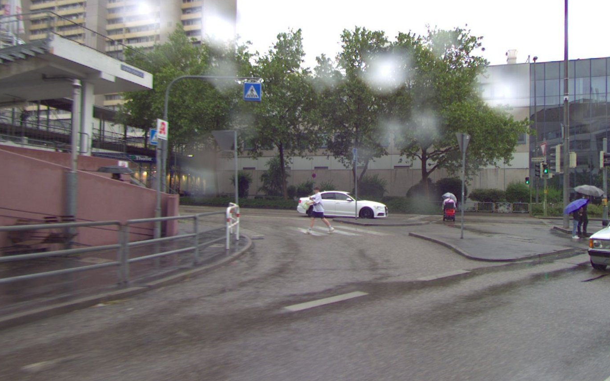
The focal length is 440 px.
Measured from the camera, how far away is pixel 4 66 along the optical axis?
13.4 metres

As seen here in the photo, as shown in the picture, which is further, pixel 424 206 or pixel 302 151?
pixel 302 151

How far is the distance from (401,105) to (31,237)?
2883 cm

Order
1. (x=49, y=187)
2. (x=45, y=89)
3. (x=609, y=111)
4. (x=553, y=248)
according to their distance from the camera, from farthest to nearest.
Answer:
(x=609, y=111)
(x=45, y=89)
(x=553, y=248)
(x=49, y=187)

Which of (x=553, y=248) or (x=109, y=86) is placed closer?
(x=553, y=248)

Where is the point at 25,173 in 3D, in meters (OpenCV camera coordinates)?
(-5.83, -0.35, 9.39)

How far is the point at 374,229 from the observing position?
53.9 feet

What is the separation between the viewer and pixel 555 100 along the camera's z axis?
4792 cm

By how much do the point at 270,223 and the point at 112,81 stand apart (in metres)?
8.19

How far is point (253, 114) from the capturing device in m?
37.2

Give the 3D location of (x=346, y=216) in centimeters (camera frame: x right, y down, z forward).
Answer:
(223, 134, 2347)

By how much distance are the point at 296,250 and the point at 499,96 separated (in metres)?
41.8

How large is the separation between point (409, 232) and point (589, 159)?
123 ft

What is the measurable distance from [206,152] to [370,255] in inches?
1678

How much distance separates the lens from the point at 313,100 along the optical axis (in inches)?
1696

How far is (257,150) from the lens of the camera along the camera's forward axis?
55.5m

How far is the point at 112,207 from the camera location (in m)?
11.6

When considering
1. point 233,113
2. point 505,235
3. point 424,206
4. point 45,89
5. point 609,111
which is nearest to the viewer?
point 505,235

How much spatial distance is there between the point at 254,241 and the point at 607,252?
9005 millimetres

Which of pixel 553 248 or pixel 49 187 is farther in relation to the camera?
pixel 553 248

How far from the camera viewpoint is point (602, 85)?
4311 centimetres

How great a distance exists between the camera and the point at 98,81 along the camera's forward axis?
16549 mm

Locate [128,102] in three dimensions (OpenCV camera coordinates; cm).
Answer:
(-1676, -801, 4243)
